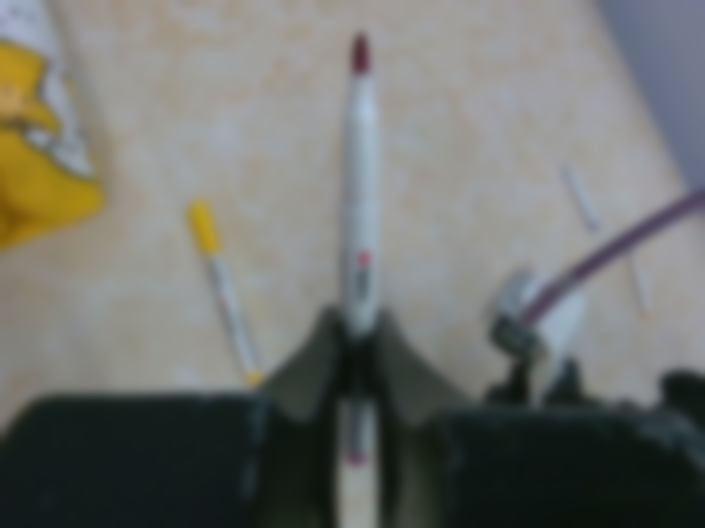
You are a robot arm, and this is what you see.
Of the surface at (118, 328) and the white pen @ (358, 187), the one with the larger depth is the surface at (118, 328).
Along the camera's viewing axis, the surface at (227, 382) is 12.1 in out.
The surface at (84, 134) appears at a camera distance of 10.8 in.
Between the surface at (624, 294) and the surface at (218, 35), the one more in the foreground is the surface at (218, 35).
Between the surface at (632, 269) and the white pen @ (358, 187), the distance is 21.9 in.
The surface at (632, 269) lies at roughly 20.9 in from the camera.
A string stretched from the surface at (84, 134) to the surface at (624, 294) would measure 22.3 in.
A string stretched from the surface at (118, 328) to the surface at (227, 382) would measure 3.2 in.
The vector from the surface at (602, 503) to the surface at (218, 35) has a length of 17.1 in.
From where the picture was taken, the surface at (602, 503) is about 1.2 in away.
